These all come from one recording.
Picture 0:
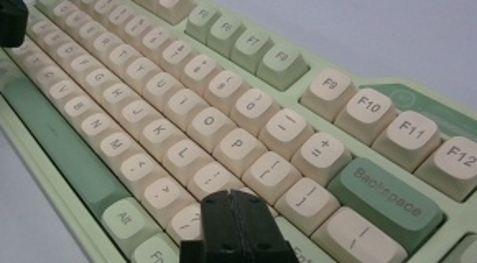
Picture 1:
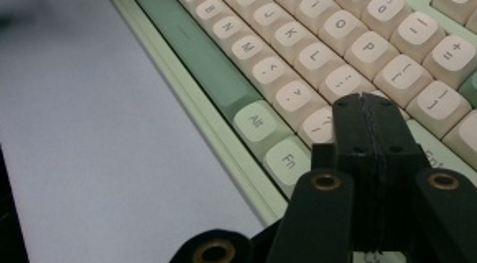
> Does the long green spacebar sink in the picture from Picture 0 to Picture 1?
no
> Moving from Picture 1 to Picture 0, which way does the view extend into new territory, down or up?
up
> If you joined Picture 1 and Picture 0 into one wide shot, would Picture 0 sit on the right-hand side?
yes
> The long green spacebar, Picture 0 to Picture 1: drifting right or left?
right
